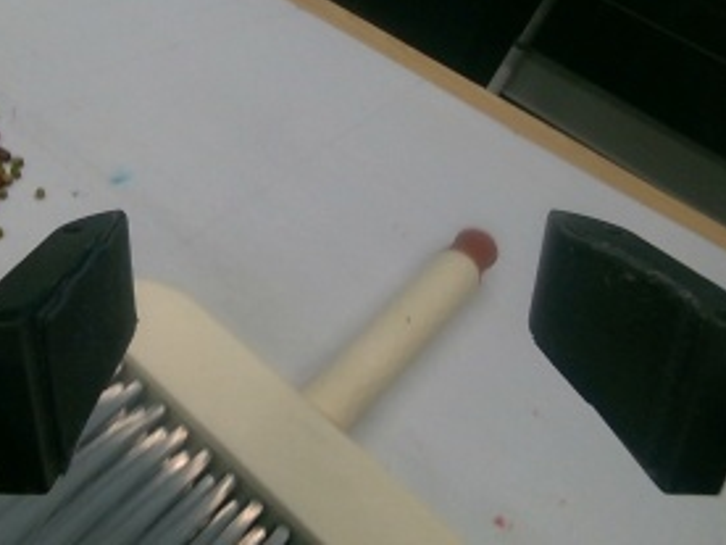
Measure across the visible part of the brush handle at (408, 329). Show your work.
Real size: about 2.0 cm
Edge pixels: (387, 309), (425, 345)
Apparent size = sqrt((425 - 387)^2 + (345 - 309)^2) = 52 px
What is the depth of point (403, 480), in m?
0.193
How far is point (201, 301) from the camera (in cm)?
22.0
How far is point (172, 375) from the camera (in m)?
0.169
